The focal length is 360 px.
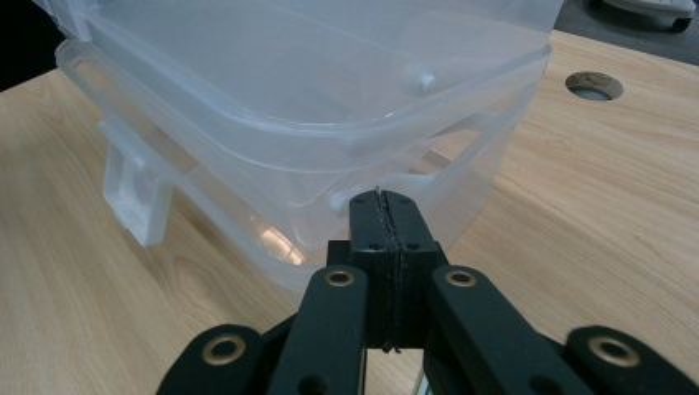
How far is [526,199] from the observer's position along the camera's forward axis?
0.880ft

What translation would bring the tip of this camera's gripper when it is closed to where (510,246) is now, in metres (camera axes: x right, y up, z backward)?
(0.103, -0.025, -0.133)

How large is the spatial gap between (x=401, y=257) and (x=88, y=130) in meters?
0.42

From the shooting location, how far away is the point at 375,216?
10.5 centimetres

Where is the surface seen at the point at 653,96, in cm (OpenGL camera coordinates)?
(28.4, 9.5, -32.9)

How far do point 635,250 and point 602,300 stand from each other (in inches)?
1.88

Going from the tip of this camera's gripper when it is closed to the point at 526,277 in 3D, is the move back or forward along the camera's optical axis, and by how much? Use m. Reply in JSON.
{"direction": "forward", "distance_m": 0.117}

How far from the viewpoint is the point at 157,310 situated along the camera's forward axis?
0.24 meters

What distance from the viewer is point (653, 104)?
0.32 metres

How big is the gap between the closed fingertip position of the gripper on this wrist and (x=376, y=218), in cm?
0.9

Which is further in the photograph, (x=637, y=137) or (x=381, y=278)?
(x=637, y=137)

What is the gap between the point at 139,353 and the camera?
0.22 m

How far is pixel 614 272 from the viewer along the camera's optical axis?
226 mm

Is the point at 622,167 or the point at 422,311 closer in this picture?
the point at 422,311

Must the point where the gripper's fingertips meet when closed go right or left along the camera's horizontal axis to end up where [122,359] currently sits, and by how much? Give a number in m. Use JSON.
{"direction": "left", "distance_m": 0.149}

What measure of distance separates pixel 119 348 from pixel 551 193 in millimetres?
319

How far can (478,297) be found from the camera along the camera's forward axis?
68 millimetres

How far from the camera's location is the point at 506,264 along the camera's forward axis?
23.7 cm

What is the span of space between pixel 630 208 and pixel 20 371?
0.42m

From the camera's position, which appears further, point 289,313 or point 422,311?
point 289,313

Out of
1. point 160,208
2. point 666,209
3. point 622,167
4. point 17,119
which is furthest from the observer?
point 17,119

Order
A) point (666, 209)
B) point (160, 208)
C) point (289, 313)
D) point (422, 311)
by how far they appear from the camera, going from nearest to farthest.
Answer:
1. point (422, 311)
2. point (160, 208)
3. point (289, 313)
4. point (666, 209)

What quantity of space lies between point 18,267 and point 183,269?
0.14m

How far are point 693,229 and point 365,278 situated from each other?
283 mm

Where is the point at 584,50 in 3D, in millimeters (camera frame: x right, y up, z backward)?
(259, 162, -387)

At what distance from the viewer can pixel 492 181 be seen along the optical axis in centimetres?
25.2

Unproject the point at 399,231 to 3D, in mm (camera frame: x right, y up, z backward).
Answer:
(13, -8, -91)
